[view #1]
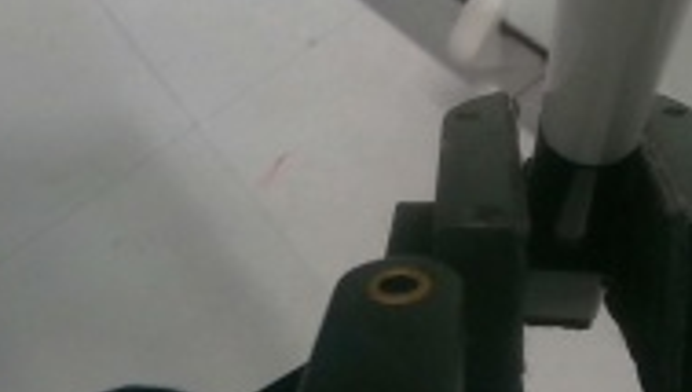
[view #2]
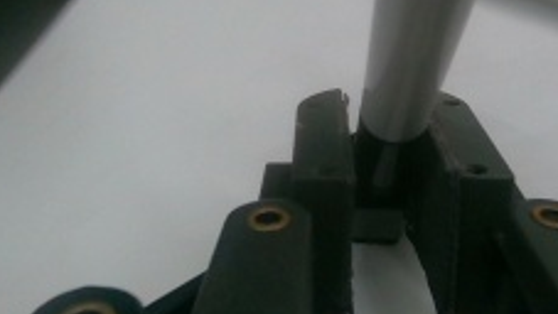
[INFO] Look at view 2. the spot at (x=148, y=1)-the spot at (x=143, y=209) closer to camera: The spot at (x=143, y=209)
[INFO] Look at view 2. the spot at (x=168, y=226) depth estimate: 14 cm
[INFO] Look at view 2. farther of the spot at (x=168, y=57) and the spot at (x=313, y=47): The spot at (x=168, y=57)
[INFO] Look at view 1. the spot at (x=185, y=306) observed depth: 24 cm
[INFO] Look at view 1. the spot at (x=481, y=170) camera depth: 8 cm
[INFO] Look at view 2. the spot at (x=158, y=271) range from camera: 14 cm
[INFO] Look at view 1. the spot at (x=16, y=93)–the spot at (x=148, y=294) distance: 13 cm
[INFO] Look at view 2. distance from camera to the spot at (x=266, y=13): 16 cm
